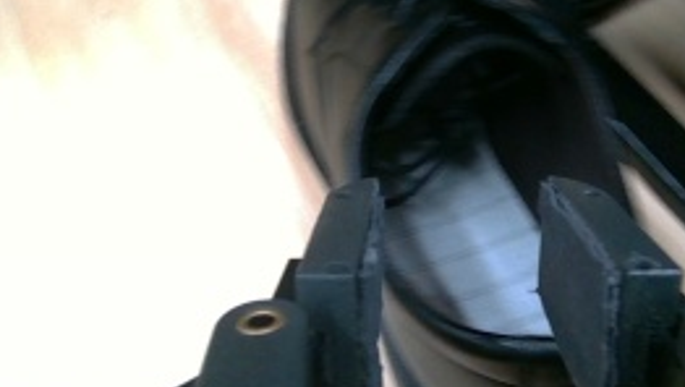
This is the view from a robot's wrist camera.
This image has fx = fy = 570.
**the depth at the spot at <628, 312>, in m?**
About 0.068 m

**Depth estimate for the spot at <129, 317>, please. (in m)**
About 0.241 m

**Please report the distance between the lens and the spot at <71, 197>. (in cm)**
About 27.0 cm

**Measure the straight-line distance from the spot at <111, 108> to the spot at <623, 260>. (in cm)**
About 27.1 cm

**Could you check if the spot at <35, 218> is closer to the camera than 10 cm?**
No

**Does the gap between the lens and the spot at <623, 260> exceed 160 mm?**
No

